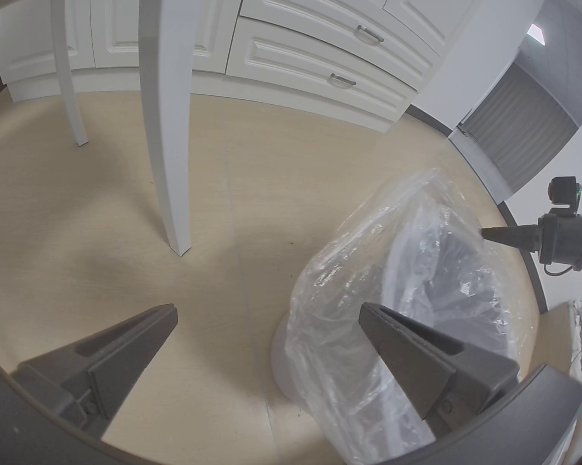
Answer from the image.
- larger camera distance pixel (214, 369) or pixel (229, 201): Pixel (229, 201).
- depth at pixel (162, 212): 19.7 centimeters.
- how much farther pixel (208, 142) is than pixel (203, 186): 6.1 centimeters.
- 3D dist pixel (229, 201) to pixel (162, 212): 18.6 centimeters.
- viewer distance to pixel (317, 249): 40.8 centimeters.
